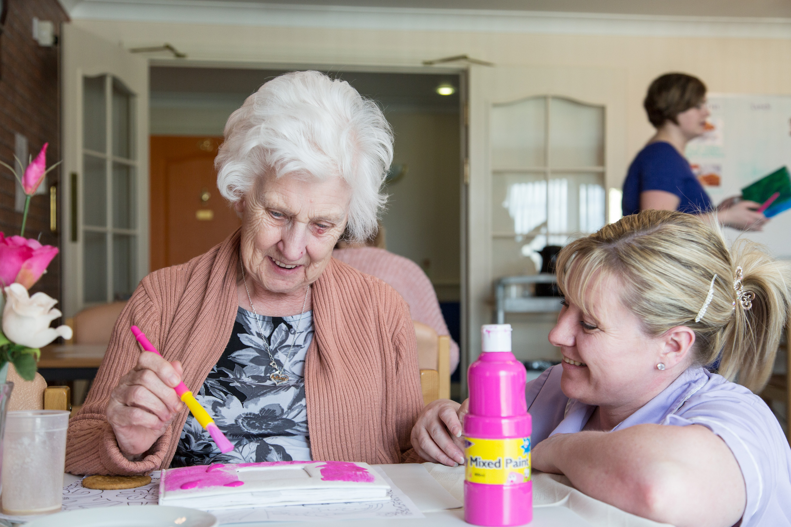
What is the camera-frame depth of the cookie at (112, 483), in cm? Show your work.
Edges: (82, 482), (149, 483)
Real size across the line of sight ≈ 9.1 cm
Apparent size = √((149 - 82)² + (483 - 482)²) = 67 px
Focal length ≈ 680 px
Distance from the camera = focal length · real size / apparent size = 680 · 9.1 / 67 = 92.4 cm
